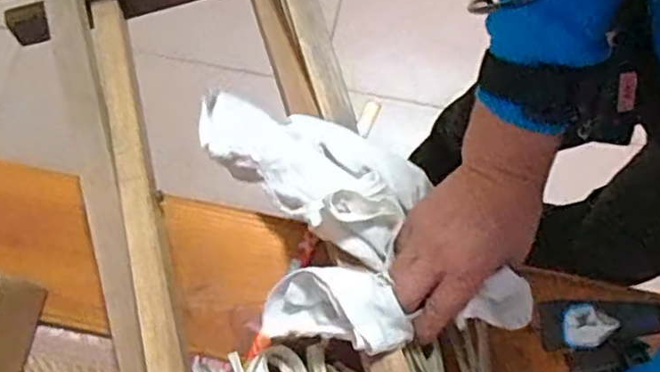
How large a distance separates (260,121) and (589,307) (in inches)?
11.57

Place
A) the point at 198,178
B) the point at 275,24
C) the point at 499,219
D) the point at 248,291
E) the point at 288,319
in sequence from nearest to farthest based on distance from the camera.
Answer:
1. the point at 499,219
2. the point at 288,319
3. the point at 248,291
4. the point at 275,24
5. the point at 198,178

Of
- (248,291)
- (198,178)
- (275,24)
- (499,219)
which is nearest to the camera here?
(499,219)

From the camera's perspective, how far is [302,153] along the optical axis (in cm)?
52.3

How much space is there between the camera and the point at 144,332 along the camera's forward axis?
46.9 centimetres

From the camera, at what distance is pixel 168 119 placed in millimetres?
1283

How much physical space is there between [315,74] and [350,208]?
0.14m

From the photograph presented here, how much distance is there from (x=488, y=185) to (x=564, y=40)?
101 mm

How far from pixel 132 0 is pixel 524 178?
0.43 metres

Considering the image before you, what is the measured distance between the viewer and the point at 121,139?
55.3cm

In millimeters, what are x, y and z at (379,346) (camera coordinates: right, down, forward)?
(33, 108, 442)

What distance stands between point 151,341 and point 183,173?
0.82 metres

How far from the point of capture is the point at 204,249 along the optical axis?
0.56 metres

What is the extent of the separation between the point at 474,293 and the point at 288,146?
18.7cm

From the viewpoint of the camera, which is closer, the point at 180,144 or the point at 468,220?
the point at 468,220

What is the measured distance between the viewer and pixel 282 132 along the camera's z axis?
0.54 metres

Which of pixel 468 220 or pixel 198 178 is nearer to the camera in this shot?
pixel 468 220

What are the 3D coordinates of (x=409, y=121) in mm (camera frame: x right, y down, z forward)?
(152, -123, 1268)

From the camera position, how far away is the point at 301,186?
0.51 metres

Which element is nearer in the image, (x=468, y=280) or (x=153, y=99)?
(x=468, y=280)

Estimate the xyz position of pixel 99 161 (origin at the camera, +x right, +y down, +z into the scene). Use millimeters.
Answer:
(-191, -21, 547)

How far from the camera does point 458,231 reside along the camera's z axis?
0.43 m

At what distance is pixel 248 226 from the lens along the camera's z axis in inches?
22.25
